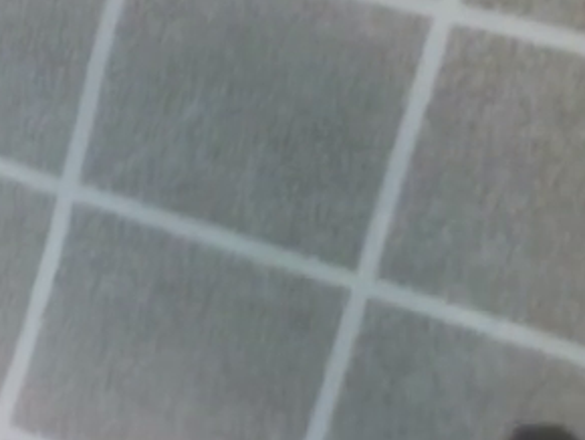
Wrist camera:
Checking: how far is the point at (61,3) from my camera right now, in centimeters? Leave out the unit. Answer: 18.9
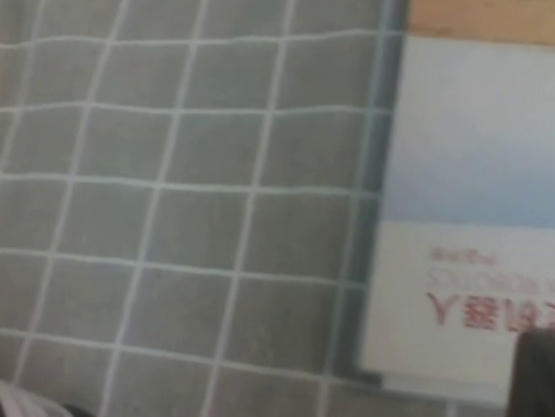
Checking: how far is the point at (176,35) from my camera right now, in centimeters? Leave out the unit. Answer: 43.4
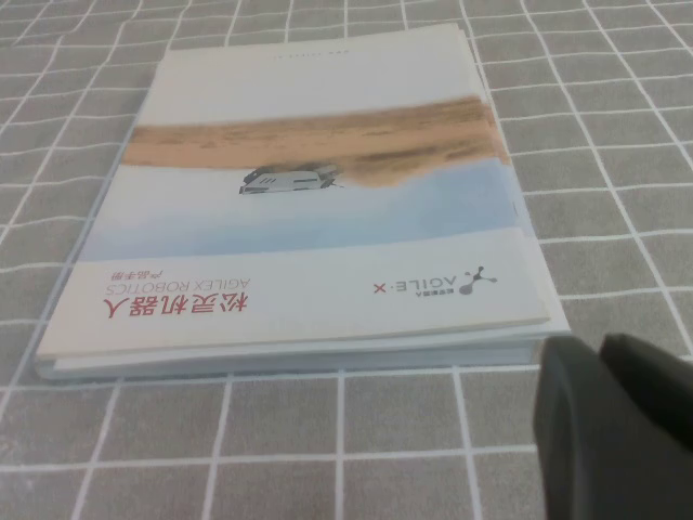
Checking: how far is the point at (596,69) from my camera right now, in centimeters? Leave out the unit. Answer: 44.3
